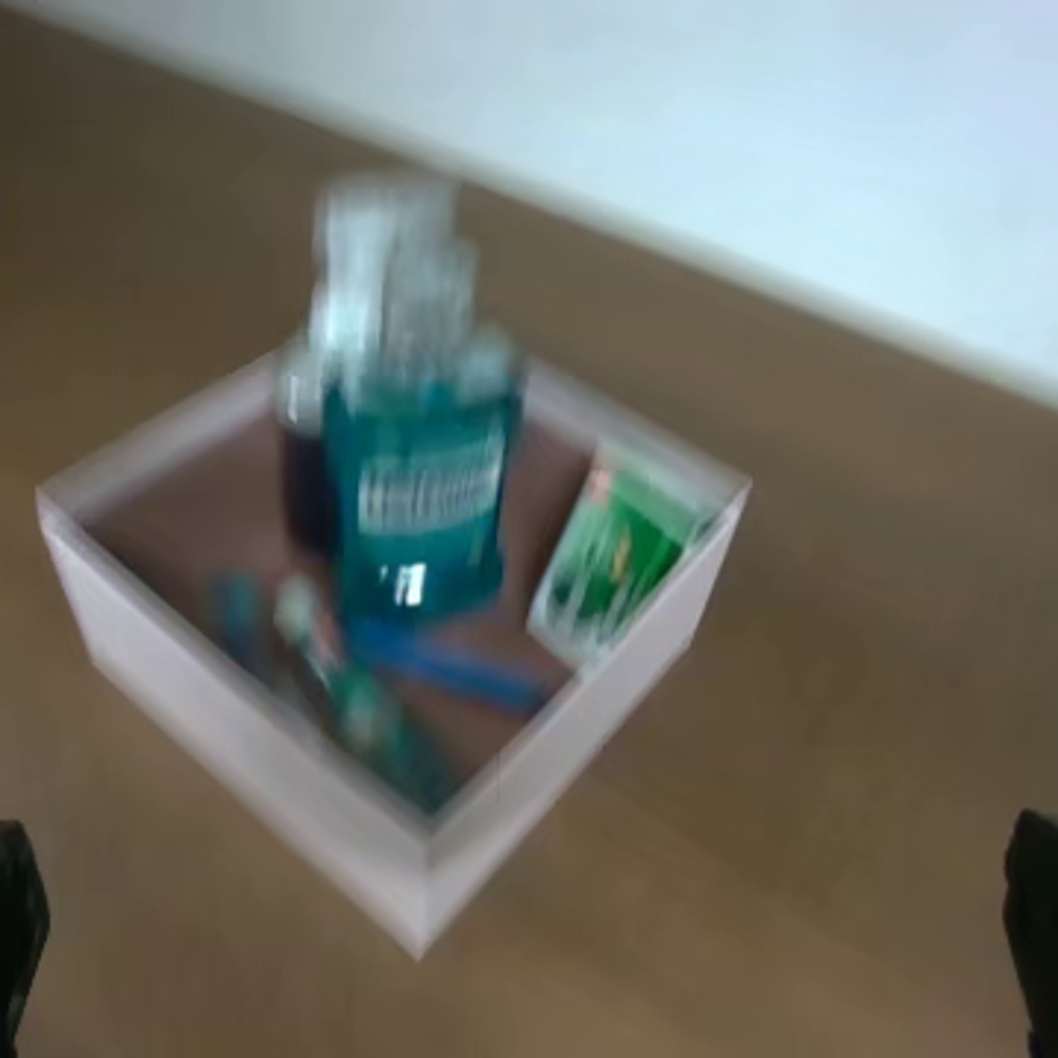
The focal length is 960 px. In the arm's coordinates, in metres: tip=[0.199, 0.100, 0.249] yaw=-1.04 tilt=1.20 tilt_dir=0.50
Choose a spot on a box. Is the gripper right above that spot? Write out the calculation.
Box: at (192, 468)
Spot straight below the gripper: below the image
Gap right in the image ~ -0.114 m
Gap up in the image ~ 0.252 m
Image right, in the arm's axes = (cos(yaw), sin(yaw)) = (cos(-1.04), sin(-1.04)) = (0.506, -0.862)
Image up, in the arm's axes = (-sin(yaw), cos(yaw)) = (0.862, 0.506)
Move = gap right * image right + gap up * image up = -0.114 * (0.506, -0.862) + 0.252 * (0.862, 0.506) = (0.160, 0.226) m
New position = tip + move = (0.199, 0.100) + (0.160, 0.226) = (0.359, 0.326) m
Distance to move = sqrt(0.160**2 + 0.226**2) = 0.277 m
Lined up (within 0.02 m)? 0.277 >= 0.02, so no
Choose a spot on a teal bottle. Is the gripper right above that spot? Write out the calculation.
Teal bottle: at (427, 398)
Spot straight below the gripper: below the image
Gap right in the image ~ -0.017 m
Gap up in the image ~ 0.229 m
Image right, in the arm's axes = (cos(yaw), sin(yaw)) = (cos(-1.04), sin(-1.04)) = (0.506, -0.862)
Image up, in the arm's axes = (-sin(yaw), cos(yaw)) = (0.862, 0.506)
Move = gap right * image right + gap up * image up = -0.017 * (0.506, -0.862) + 0.229 * (0.862, 0.506) = (0.189, 0.131) m
New position = tip + move = (0.199, 0.100) + (0.189, 0.131) = (0.388, 0.231) m
Distance to move = sqrt(0.189**2 + 0.131**2) = 0.230 m
Lined up (within 0.02 m)? 0.230 >= 0.02, so no
